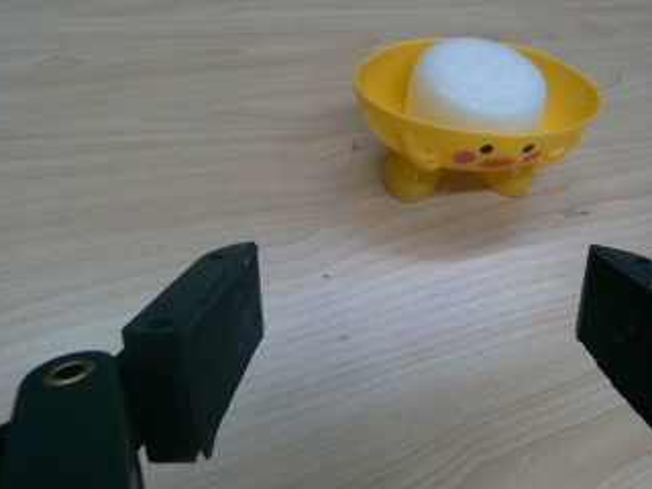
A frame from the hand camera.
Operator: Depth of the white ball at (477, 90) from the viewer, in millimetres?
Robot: 198
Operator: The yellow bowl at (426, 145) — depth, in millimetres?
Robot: 198
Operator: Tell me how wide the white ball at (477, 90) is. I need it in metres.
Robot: 0.062
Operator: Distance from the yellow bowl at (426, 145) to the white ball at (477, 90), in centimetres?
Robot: 3.4
